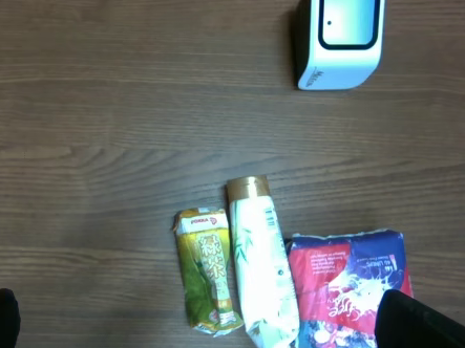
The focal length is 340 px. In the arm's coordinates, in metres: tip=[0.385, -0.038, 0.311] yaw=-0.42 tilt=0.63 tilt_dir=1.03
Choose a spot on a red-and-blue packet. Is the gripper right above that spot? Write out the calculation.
Red-and-blue packet: at (347, 266)
Where the gripper would land: (166, 261)
Gap right in the picture ≈ 0.191 m
Gap up in the picture ≈ -0.002 m
Picture right, in the arm's axes = (cos(yaw), sin(yaw)) = (cos(-0.42), sin(-0.42)) = (0.913, -0.408)
Picture up, in the arm's axes = (-sin(yaw), cos(yaw)) = (0.408, 0.913)
Move = gap right * picture right + gap up * picture up = 0.191 * (0.913, -0.408) + (-0.002) * (0.408, 0.913) = (0.174, -0.080) m
Target = tip + move = (0.385, -0.038) + (0.174, -0.080) = (0.559, -0.118) m
Distance to move = sqrt(0.174^2 + (-0.080)^2) = 0.192 m
Lined up (within 0.02 m)? 0.192 >= 0.02, so no
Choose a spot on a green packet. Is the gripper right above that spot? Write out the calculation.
Green packet: at (203, 227)
Where the gripper would land: (166, 261)
Gap right in the picture ≈ 0.038 m
Gap up in the picture ≈ 0.038 m
Picture right, in the arm's axes = (cos(yaw), sin(yaw)) = (cos(-0.42), sin(-0.42)) = (0.913, -0.408)
Picture up, in the arm's axes = (-sin(yaw), cos(yaw)) = (0.408, 0.913)
Move = gap right * picture right + gap up * picture up = 0.038 * (0.913, -0.408) + 0.038 * (0.408, 0.913) = (0.050, 0.019) m
Target = tip + move = (0.385, -0.038) + (0.050, 0.019) = (0.435, -0.019) m
Distance to move = sqrt(0.050^2 + 0.019^2) = 0.053 m
Lined up (within 0.02 m)? 0.053 >= 0.02, so no
